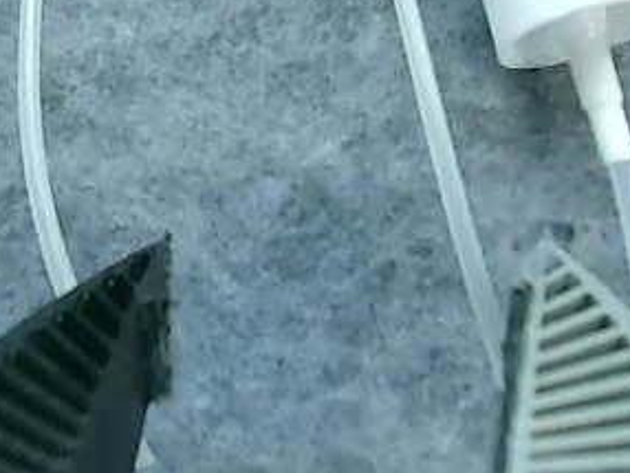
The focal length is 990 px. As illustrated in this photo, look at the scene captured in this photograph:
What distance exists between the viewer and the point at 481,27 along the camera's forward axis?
150mm

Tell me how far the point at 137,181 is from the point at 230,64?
23 mm

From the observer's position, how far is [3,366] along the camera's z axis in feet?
0.32

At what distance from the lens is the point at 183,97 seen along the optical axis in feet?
0.49

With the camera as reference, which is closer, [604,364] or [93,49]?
[604,364]

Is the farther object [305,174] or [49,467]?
[305,174]

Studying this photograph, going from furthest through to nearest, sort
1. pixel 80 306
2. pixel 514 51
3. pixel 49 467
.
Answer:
pixel 514 51, pixel 80 306, pixel 49 467

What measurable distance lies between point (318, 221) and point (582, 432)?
0.05 metres

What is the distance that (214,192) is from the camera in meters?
0.15

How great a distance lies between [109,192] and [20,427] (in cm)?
6.0

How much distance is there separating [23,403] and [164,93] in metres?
0.07

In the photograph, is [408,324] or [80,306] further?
[408,324]

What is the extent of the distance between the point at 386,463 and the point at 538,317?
0.03 m

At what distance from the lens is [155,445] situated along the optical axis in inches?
5.61

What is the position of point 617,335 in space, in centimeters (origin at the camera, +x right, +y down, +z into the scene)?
(3.3, 1.1, 11.8)

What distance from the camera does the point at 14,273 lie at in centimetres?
14.5

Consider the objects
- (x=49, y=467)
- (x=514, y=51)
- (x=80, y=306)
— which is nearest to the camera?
(x=49, y=467)

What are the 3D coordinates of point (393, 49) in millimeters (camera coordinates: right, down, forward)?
(12, -28, 150)

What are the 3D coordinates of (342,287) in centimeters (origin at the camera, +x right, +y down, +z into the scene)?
(0.4, 0.7, 14.5)

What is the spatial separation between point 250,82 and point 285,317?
0.04 m

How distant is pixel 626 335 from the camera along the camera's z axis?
0.387 ft

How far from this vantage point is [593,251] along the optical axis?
0.476ft

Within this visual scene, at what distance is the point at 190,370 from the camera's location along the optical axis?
14.4 centimetres
